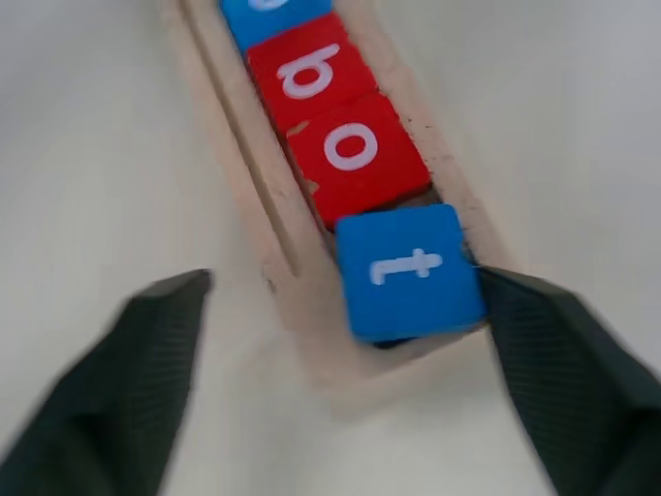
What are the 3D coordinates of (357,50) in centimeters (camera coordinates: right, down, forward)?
(1.0, -5.8, 11.8)

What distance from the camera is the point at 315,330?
10.5 centimetres

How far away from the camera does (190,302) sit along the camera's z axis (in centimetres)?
8.7

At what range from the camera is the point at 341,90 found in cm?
11.4

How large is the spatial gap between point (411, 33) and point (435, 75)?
0.020 meters

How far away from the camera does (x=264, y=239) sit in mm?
113

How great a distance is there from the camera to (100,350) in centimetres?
6.7

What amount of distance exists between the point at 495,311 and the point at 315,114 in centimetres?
6.9

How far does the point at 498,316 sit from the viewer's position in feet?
0.294

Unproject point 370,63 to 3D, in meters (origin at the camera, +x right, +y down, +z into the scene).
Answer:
(0.014, -0.057, 0.124)

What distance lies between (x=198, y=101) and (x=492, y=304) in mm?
105

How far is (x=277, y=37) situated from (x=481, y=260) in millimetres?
88

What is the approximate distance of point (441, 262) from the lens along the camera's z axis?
0.313ft

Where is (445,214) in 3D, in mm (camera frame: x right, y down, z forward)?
(29, -8, 98)

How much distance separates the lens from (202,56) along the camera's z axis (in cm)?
13.3

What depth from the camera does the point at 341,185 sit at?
10.6 cm

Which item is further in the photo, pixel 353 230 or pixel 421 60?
pixel 421 60

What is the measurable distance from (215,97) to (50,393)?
9.6 centimetres
